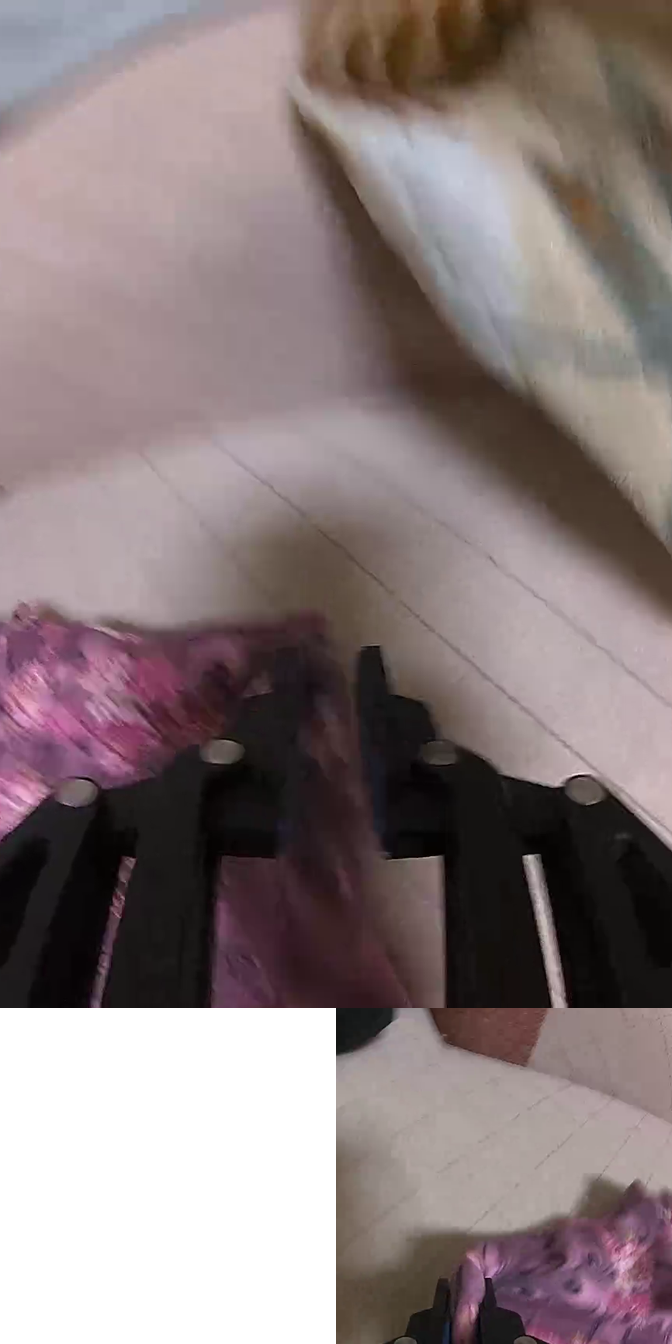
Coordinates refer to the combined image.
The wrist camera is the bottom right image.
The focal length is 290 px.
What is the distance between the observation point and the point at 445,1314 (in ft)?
0.281

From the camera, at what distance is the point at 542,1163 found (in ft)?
0.652

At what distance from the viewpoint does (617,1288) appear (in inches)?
5.33

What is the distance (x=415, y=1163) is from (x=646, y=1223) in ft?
0.476

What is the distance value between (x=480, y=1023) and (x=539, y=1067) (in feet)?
0.225

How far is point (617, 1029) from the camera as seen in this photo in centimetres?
22.9

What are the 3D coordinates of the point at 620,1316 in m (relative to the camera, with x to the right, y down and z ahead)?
(0.062, 0.069, 0.127)

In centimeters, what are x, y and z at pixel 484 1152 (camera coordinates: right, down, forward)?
(-1.3, -1.5, 18.7)

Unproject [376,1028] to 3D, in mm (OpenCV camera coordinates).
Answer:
(-98, -124, 199)

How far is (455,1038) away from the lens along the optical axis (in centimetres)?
23.7

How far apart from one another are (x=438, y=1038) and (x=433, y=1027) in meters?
0.016

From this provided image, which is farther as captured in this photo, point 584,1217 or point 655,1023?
point 655,1023

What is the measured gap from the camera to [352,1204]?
14.1 cm

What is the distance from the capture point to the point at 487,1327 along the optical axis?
0.271 feet

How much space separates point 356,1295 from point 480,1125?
134 millimetres

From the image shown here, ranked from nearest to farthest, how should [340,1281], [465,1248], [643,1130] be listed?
1. [340,1281]
2. [465,1248]
3. [643,1130]

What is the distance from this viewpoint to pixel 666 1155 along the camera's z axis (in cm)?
25.9

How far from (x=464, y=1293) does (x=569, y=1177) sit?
0.121 meters

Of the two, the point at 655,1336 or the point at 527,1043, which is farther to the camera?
the point at 527,1043

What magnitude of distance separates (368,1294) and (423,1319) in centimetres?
5.7

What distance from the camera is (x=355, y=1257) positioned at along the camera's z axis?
0.419 ft

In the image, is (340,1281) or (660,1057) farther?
(660,1057)

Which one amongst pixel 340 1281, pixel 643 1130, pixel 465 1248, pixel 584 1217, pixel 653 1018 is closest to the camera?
pixel 340 1281
